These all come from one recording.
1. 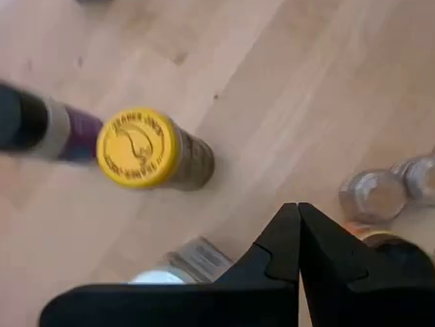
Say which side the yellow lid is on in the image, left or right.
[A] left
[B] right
[A]
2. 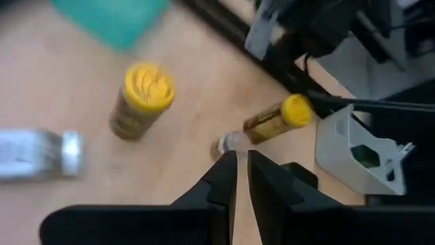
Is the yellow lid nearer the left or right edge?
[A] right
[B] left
[B]
